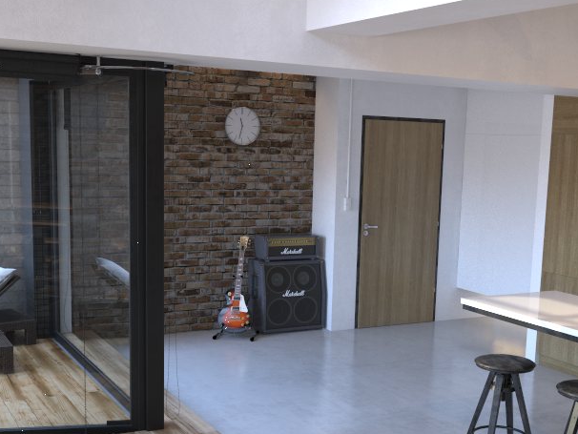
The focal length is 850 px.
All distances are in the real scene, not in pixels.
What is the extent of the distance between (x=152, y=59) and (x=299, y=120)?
13.3 ft

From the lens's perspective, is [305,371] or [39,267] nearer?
[39,267]

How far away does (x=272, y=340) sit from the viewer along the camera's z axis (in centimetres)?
793

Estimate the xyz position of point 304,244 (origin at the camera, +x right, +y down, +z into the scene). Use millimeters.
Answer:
(156, 273, 8322)

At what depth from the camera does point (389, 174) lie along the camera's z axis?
27.9ft

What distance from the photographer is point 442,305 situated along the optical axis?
897 centimetres

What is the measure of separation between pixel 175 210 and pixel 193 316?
104 centimetres

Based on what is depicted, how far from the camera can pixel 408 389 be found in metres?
6.39

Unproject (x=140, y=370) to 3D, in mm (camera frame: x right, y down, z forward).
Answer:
(-832, 864, 4769)

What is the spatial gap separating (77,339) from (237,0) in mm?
2015

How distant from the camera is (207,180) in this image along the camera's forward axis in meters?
8.14

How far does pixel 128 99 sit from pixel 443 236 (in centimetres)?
499

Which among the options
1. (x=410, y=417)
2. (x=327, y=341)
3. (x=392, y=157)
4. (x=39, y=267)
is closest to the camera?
(x=39, y=267)

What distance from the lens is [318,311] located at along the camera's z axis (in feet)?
27.5

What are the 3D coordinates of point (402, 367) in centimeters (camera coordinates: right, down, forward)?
(96, 127, 702)

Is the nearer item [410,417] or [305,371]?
[410,417]

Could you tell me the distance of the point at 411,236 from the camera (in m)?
8.69

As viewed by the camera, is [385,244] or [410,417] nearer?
[410,417]

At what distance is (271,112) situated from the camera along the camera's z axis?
27.5 ft

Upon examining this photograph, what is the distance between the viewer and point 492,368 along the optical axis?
4721 mm

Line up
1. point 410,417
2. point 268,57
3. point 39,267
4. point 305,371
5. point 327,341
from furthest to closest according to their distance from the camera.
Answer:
point 327,341 > point 305,371 > point 410,417 > point 39,267 > point 268,57

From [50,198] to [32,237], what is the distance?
23 centimetres

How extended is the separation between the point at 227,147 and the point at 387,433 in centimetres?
369
